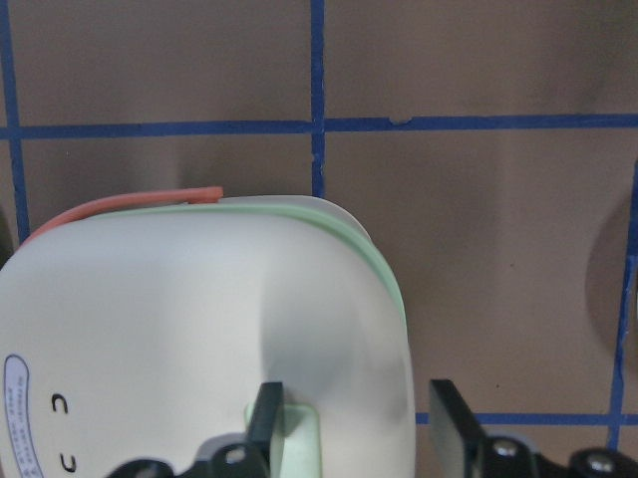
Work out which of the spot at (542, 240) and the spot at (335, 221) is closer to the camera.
spot at (335, 221)

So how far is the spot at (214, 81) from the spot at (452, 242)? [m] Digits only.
0.219

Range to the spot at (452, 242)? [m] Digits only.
0.357

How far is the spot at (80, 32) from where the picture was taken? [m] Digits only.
0.353

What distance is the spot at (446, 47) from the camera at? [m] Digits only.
0.336

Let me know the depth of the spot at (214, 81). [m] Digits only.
0.352

